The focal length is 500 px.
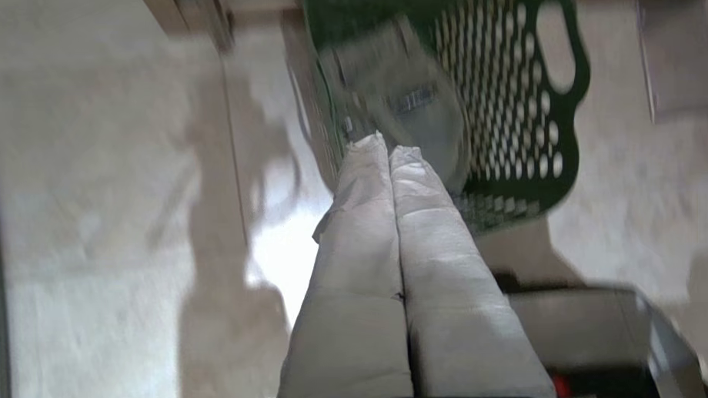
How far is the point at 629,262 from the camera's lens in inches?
36.68

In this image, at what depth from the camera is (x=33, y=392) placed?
0.795 meters

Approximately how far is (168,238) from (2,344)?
0.299 m

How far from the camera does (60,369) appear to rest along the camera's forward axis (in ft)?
2.625

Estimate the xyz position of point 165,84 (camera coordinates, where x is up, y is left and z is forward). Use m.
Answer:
(0.193, 0.318, 0.823)

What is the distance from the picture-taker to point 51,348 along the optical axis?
2.622 feet

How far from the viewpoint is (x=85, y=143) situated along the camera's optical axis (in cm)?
80.7

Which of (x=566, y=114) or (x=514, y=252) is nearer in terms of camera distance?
(x=566, y=114)

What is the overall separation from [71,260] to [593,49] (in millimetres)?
997

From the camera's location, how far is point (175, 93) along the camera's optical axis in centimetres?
82.5

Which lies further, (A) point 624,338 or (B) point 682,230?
(B) point 682,230

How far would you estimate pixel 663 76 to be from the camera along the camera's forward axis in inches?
37.46

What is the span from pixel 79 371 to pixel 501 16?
33.09 inches

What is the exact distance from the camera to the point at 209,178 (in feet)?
2.724

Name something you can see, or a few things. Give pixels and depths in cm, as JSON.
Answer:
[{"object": "basket", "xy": [510, 99], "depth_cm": 69.0}]

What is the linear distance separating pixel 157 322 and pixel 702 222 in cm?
100.1

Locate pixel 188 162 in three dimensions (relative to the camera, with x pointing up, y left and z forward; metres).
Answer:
(0.062, 0.278, 0.827)
